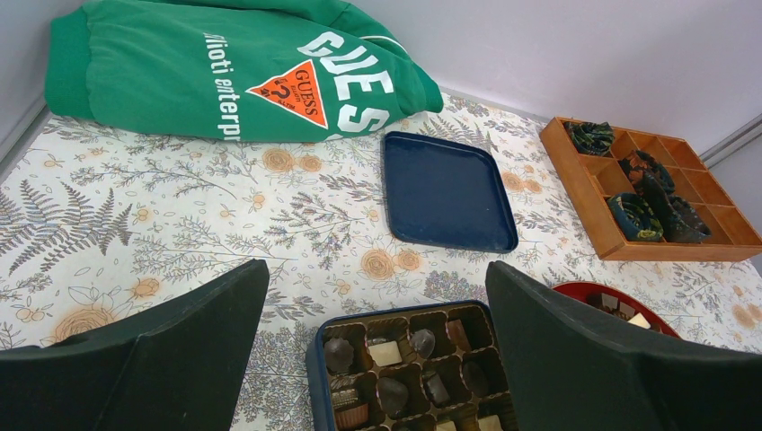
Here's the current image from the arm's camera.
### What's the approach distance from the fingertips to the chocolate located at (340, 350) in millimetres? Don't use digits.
Fifty-five millimetres

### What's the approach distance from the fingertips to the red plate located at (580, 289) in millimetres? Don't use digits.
One hundred seventy-three millimetres

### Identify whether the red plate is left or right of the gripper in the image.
Right

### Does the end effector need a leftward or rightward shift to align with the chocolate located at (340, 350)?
Left

